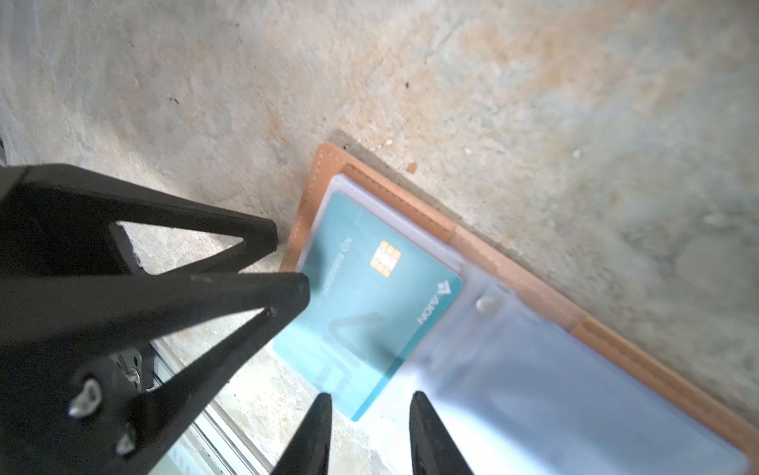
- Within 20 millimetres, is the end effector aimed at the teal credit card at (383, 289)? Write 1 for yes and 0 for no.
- 0
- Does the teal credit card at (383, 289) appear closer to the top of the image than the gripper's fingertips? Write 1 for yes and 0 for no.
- 1.
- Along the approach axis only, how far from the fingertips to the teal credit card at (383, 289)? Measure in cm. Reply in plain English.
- For the fingertips to be even with the teal credit card at (383, 289), the arm must advance 2.3 centimetres.
